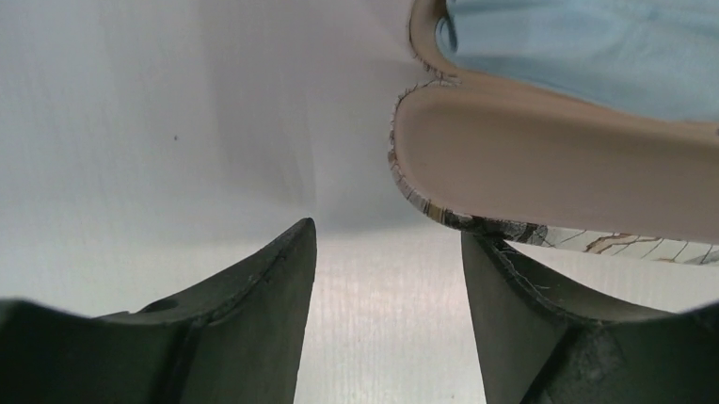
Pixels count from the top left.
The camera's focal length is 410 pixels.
[request] how far sideways is the light-blue cloth seen at (658, 43) from the tool tip
[centimetres] Tell me briefly.
[reply] Roughly 8.8 centimeters right.
[request] From the tips of the fingers, how far forward along the approach axis is the light-blue cloth seen at (658, 43) in centimetres? Tell me briefly.
[reply] Estimated 3.5 centimeters.
